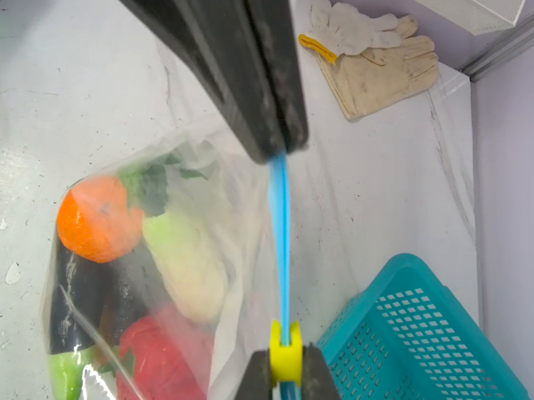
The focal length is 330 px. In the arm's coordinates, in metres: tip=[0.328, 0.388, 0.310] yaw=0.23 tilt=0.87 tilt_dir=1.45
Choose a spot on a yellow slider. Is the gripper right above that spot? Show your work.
Yellow slider: pixel (285, 352)
Going straight down, the gripper lands at: (278, 366)
Error right in the image: about -0.004 m
Error up in the image: about 0.005 m
Image right, in the arm's axes = (cos(yaw), sin(yaw)) = (cos(0.23), sin(0.23)) = (0.974, 0.228)
Image up, in the arm's axes = (-sin(yaw), cos(yaw)) = (-0.228, 0.974)
Move = error right * image right + error up * image up = -0.004 * (0.974, 0.228) + 0.005 * (-0.228, 0.974) = (-0.005, 0.004) m
Target = tip + move = (0.328, 0.388) + (-0.005, 0.004) = (0.323, 0.392) m
Length of the move = sqrt((-0.005)^2 + 0.004^2) = 0.006 m
Lined up (within 0.02 m)? 0.006 < 0.02, so yes
